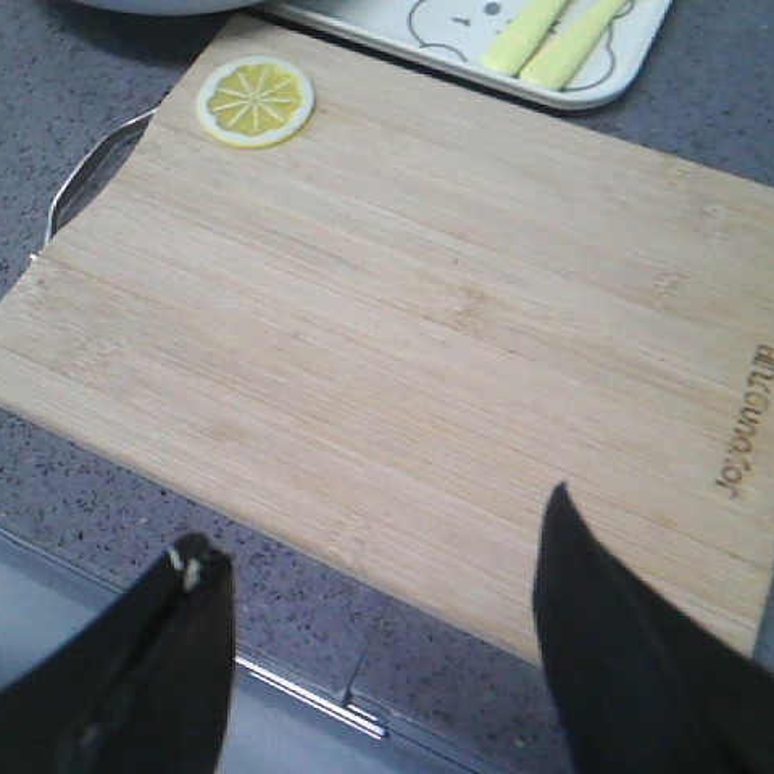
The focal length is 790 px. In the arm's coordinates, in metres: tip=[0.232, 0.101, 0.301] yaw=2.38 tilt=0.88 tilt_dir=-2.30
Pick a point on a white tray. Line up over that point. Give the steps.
White tray: pixel (426, 33)
Going straight down, the gripper lands at: (404, 731)
Offset right in the picture ~ 0.025 m
Offset up in the picture ~ 0.348 m
Picture right, in the arm's axes = (cos(yaw), sin(yaw)) = (cos(2.38), sin(2.38)) = (-0.724, 0.690)
Picture up, in the arm's axes = (-sin(yaw), cos(yaw)) = (-0.690, -0.724)
Move = offset right * picture right + offset up * picture up = 0.025 * (-0.724, 0.690) + 0.348 * (-0.690, -0.724) = (-0.258, -0.235) m
New position = tip + move = (0.232, 0.101) + (-0.258, -0.235) = (-0.026, -0.134) m
Length of the move = sqrt((-0.258)**2 + (-0.235)**2) = 0.349 m
Lined up before the move (within 0.02 m)? 0.349 >= 0.02, so no
